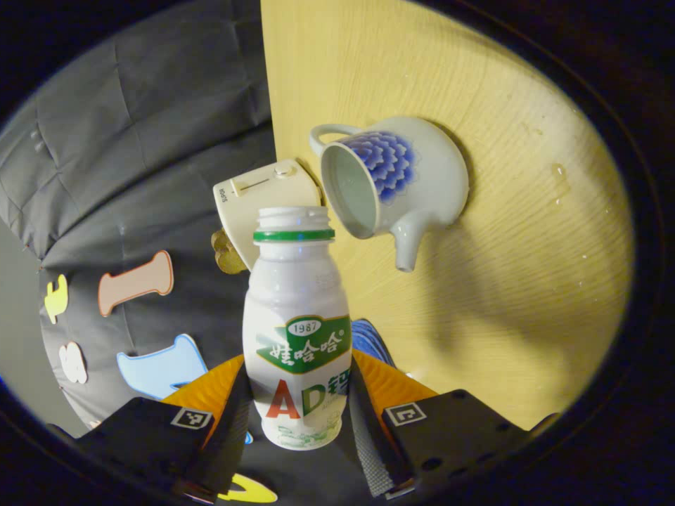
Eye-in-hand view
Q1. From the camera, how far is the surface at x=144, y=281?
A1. 44.5cm

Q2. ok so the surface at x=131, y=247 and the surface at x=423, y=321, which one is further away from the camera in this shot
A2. the surface at x=131, y=247

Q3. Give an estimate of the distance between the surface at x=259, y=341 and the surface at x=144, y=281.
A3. 60.6cm

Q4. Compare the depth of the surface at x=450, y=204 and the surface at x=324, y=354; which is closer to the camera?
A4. the surface at x=324, y=354

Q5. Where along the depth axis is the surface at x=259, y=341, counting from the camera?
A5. 9.0cm

